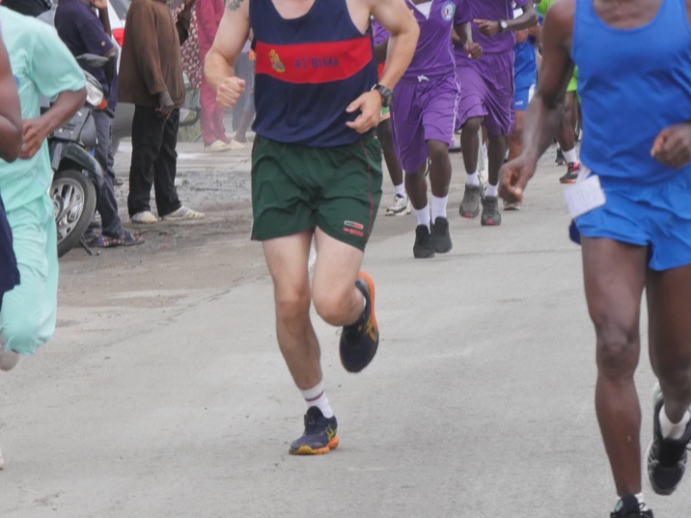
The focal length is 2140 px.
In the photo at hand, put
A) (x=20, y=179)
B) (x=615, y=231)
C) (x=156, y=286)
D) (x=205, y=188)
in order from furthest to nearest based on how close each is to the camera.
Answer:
(x=205, y=188) → (x=156, y=286) → (x=20, y=179) → (x=615, y=231)

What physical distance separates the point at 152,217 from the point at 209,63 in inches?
357

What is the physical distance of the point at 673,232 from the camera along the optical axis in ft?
20.5

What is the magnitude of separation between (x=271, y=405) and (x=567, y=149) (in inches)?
464

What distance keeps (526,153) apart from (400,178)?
1107cm

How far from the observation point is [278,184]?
26.2 feet

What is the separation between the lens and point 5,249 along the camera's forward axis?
19.7ft

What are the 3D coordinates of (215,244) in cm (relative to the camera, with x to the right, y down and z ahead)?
(-95, -10, 1565)

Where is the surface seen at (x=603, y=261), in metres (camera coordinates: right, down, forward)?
(0.74, 0.01, 6.22)

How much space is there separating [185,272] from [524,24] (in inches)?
137

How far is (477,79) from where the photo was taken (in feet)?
51.0

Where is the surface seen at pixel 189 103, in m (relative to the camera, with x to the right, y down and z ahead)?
(-1.79, -1.79, 24.59)

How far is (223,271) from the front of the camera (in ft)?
46.2

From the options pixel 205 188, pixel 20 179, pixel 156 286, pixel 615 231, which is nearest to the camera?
pixel 615 231

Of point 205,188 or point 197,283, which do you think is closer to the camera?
point 197,283

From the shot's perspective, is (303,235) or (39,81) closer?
(39,81)

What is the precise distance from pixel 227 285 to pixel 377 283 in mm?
1014

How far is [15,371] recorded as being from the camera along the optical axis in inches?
405

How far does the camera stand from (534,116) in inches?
262

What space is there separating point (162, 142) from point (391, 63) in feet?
28.1

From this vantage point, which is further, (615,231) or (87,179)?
(87,179)

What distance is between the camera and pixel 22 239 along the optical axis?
759cm

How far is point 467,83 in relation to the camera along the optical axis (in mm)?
15538
